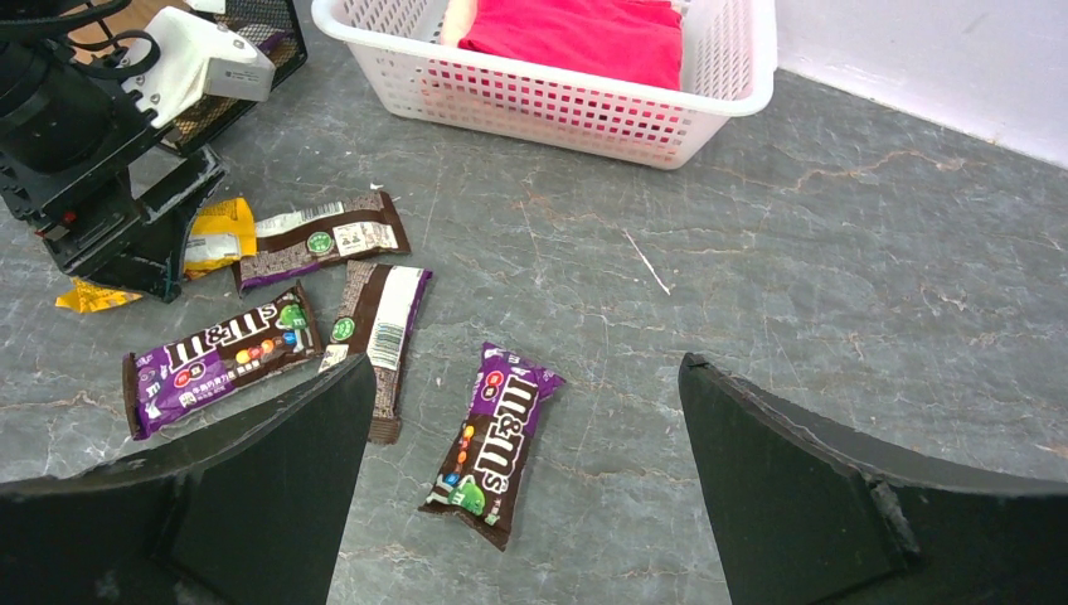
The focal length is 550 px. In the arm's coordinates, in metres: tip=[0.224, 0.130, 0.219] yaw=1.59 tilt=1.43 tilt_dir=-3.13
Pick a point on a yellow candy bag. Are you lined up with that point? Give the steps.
Yellow candy bag: pixel (221, 242)
Spot straight below the gripper: (503, 504)
Error right in the image ≈ -0.203 m
Error up in the image ≈ 0.169 m
Image right, in the arm's axes = (cos(yaw), sin(yaw)) = (cos(1.59), sin(1.59)) = (-0.019, 1.000)
Image up, in the arm's axes = (-sin(yaw), cos(yaw)) = (-1.000, -0.019)
Move = error right * image right + error up * image up = -0.203 * (-0.019, 1.000) + 0.169 * (-1.000, -0.019) = (-0.165, -0.206) m
New position = tip + move = (0.224, 0.130) + (-0.165, -0.206) = (0.059, -0.076) m
Distance to move = sqrt((-0.165)^2 + (-0.206)^2) = 0.264 m
Lined up (within 0.02 m)? 0.264 >= 0.02, so no
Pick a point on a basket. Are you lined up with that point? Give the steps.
Basket: pixel (635, 122)
Spot straight below the gripper: (503, 504)
Error right in the image ≈ 0.091 m
Error up in the image ≈ 0.275 m
Image right, in the arm's axes = (cos(yaw), sin(yaw)) = (cos(1.59), sin(1.59)) = (-0.019, 1.000)
Image up, in the arm's axes = (-sin(yaw), cos(yaw)) = (-1.000, -0.019)
Move = error right * image right + error up * image up = 0.091 * (-0.019, 1.000) + 0.275 * (-1.000, -0.019) = (-0.277, 0.086) m
New position = tip + move = (0.224, 0.130) + (-0.277, 0.086) = (-0.053, 0.216) m
Distance to move = sqrt((-0.277)^2 + 0.086^2) = 0.290 m
Lined up (within 0.02 m)? 0.290 >= 0.02, so no
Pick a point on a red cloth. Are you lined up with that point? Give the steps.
Red cloth: pixel (613, 38)
Spot straight below the gripper: (503, 504)
Error right in the image ≈ 0.086 m
Error up in the image ≈ 0.396 m
Image right, in the arm's axes = (cos(yaw), sin(yaw)) = (cos(1.59), sin(1.59)) = (-0.019, 1.000)
Image up, in the arm's axes = (-sin(yaw), cos(yaw)) = (-1.000, -0.019)
Move = error right * image right + error up * image up = 0.086 * (-0.019, 1.000) + 0.396 * (-1.000, -0.019) = (-0.398, 0.078) m
New position = tip + move = (0.224, 0.130) + (-0.398, 0.078) = (-0.174, 0.208) m
Distance to move = sqrt((-0.398)^2 + 0.078^2) = 0.406 m
Lined up (within 0.02 m)? 0.406 >= 0.02, so no
